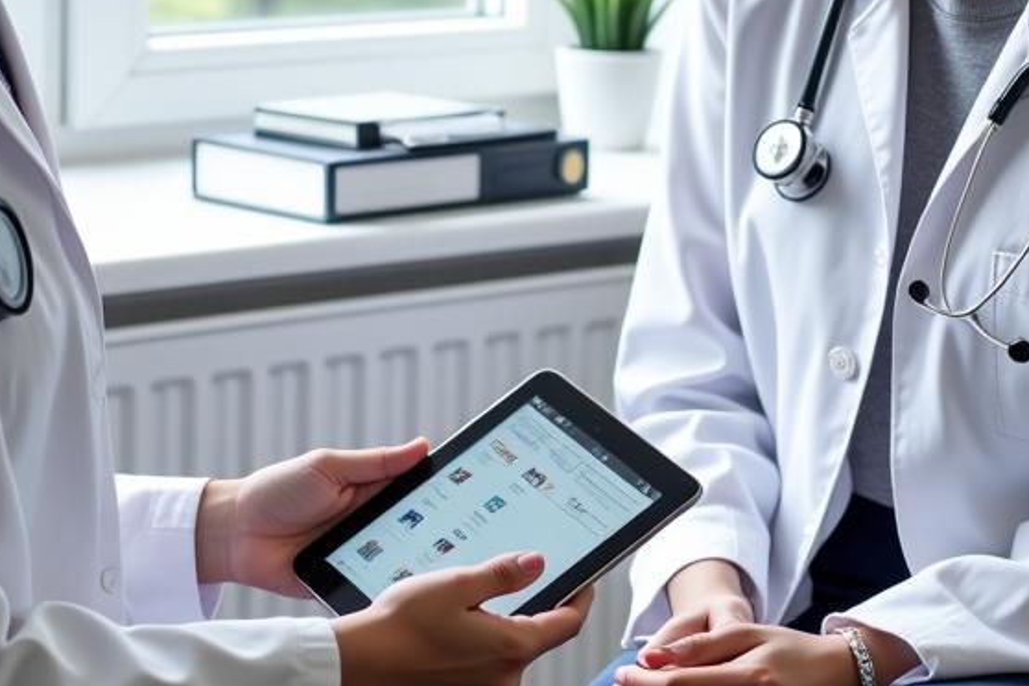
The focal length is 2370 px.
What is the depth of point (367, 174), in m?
2.209
